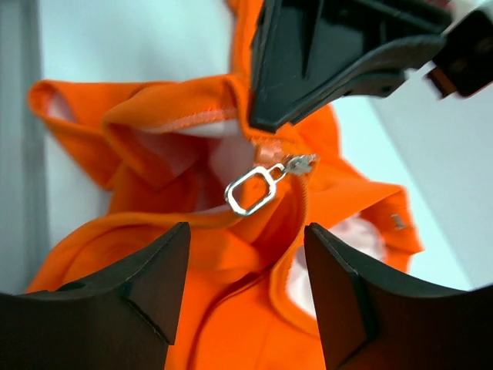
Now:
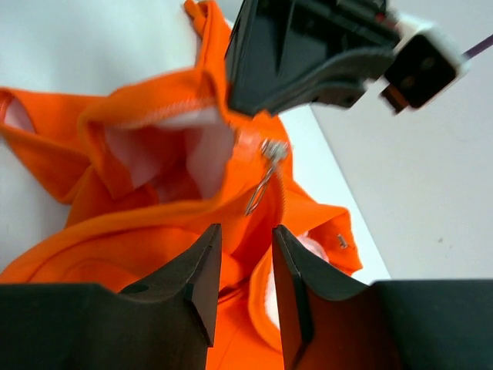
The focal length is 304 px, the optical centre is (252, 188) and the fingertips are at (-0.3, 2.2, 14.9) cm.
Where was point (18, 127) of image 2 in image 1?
[62, 118]
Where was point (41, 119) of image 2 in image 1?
[83, 109]
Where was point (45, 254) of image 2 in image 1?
[84, 239]
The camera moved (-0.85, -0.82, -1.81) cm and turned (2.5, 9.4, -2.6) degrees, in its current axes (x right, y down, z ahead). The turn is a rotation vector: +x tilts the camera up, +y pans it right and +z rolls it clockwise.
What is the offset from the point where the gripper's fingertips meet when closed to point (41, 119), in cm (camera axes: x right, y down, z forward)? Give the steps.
In image 1: (83, 109)
Lens distortion: small
Corrected for the turn = (83, 109) rotated by (-2.5, -9.4, 2.6) degrees = (17, 105)
Disparity in x = 17 - 41 = -24 px
Pixels from centre = 17 - 252 = -235 px
Depth = (focal length * move right - pixels from centre * move ahead) / disparity = (304 * (-0.85) - (-235) * (-1.81)) / (-24) = (-258.4 - 425.35) / (-24) = -683.75 / (-24) = 28.5 cm
Right of the camera ≈ -20.0 cm
Down from the camera ≈ -6.6 cm
From the fingertips = (right, down, depth) - fingertips = (-20.0, -6.6, 28.5) - (-0.3, 2.2, 14.9) = (-19.7, -8.8, 13.6) cm
Between the fingers? no
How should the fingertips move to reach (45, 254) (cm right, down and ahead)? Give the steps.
In image 1: (84, 239)
Lens distortion: small
Corrected for the turn = (84, 239) rotated by (-2.5, -9.4, 2.6) degrees = (7, 250)
Disparity in x = 7 - 45 = -38 px
Pixels from centre = 7 - 252 = -245 px
Depth = (focal length * move right - pixels from centre * move ahead) / disparity = (304 * (-0.85) - (-245) * (-1.81)) / (-38) = (-258.4 - 443.45) / (-38) = -701.85 / (-38) = 18.5 cm
Right of the camera ≈ -12.8 cm
Down from the camera ≈ 4.1 cm
From the fingertips = (right, down, depth) - fingertips = (-12.8, 4.1, 18.5) - (-0.3, 2.2, 14.9) = (-12.5, 1.9, 3.6) cm
Between the fingers? no
